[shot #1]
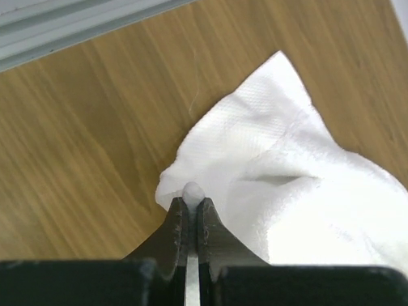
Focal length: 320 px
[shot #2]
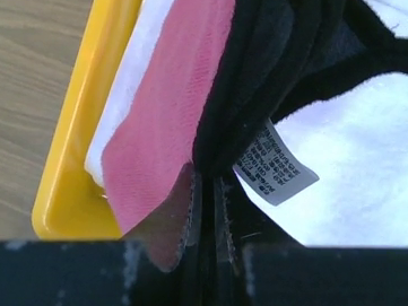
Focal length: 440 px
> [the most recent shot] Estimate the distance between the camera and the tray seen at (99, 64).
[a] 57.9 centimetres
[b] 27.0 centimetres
[b]
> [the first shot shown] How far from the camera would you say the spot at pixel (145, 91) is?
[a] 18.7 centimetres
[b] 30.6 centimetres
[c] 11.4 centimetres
[b]
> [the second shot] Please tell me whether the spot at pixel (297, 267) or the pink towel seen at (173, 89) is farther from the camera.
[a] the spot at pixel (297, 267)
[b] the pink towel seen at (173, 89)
[b]
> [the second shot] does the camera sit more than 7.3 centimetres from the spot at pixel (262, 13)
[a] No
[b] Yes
[b]
